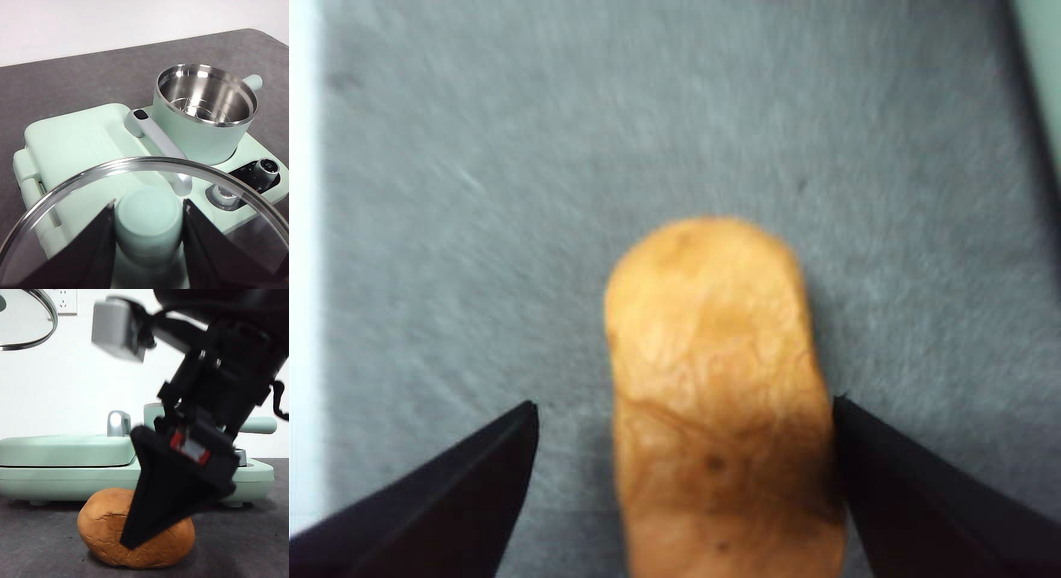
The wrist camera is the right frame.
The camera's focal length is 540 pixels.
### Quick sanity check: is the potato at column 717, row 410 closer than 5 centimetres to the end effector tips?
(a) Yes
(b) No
a

